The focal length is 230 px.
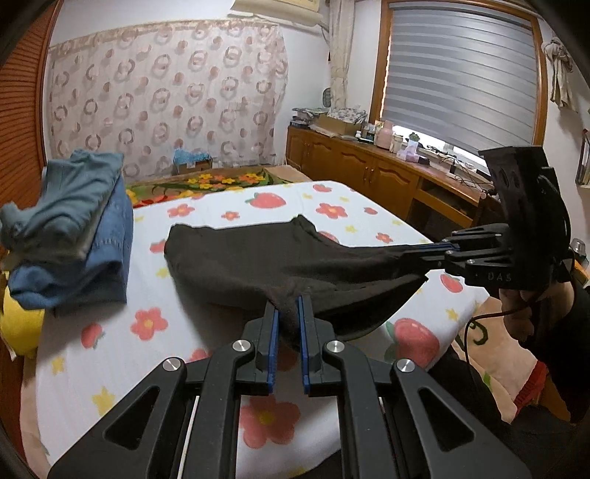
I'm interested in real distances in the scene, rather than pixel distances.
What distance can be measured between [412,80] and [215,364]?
219.1cm

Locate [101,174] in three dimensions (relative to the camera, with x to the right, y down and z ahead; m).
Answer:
(-0.250, -0.098, 0.214)

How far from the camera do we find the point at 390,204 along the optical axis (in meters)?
1.442

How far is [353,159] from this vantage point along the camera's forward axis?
1.606 m

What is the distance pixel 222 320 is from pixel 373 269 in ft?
0.512

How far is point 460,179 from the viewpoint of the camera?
1210 mm

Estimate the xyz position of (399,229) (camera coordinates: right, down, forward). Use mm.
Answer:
(228, -38, 434)

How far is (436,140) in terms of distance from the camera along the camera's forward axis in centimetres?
140.1

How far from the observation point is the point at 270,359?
2.89 inches

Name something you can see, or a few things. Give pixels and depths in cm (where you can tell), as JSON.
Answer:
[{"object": "flowered bedsheet", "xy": [111, 354], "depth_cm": 15.7}, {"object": "dark pants", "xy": [258, 258]}]

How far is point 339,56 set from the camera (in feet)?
5.237

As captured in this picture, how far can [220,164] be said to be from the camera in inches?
77.42

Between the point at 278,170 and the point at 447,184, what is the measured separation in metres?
1.111

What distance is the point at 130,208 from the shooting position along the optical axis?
0.334m

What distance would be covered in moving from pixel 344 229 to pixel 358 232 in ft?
0.085

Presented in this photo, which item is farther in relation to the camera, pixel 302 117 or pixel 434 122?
pixel 302 117

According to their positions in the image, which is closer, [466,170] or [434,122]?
[466,170]

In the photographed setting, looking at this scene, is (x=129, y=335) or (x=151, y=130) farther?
(x=151, y=130)
